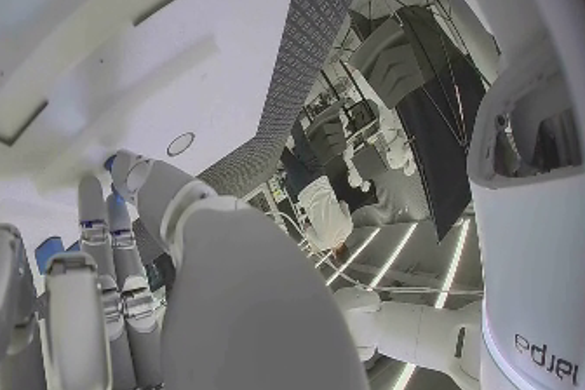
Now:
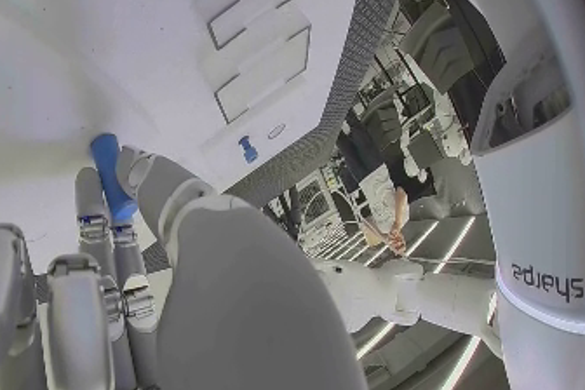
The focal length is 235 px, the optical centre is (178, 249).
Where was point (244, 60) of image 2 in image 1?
[87, 71]
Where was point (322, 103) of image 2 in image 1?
[255, 123]
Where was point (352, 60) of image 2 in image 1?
[294, 67]
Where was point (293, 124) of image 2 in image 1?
[215, 150]
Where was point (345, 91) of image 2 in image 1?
[285, 107]
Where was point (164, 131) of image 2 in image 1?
out of view
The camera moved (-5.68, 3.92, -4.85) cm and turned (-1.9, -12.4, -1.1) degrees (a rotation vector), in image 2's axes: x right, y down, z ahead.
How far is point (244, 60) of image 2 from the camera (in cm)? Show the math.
In image 1: (87, 71)
Lens distortion: too large to triangulate
Depth by eye ≈ 12.4 cm
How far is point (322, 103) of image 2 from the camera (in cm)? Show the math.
In image 1: (255, 123)
Lens distortion: too large to triangulate
Depth by eye ≈ 23.7 cm
